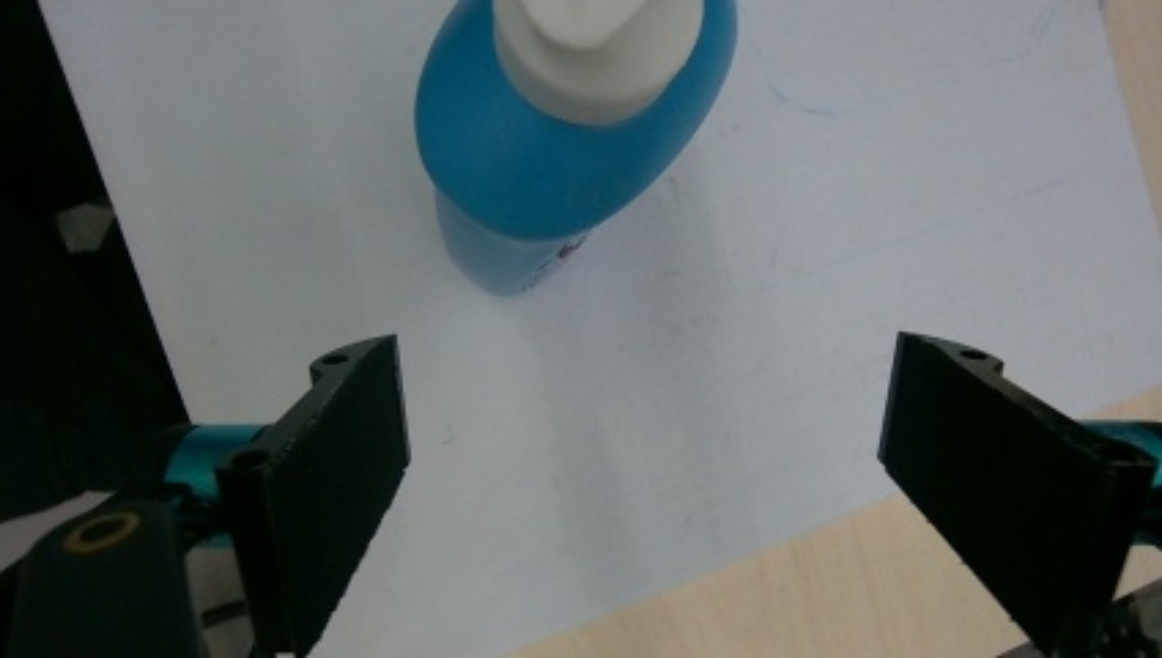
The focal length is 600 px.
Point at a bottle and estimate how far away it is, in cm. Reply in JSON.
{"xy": [571, 86], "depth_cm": 9.0}
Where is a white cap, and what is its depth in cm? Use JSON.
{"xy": [596, 53], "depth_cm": 8.4}
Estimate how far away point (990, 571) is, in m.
0.08
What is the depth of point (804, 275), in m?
0.30
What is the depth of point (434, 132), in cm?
11.5
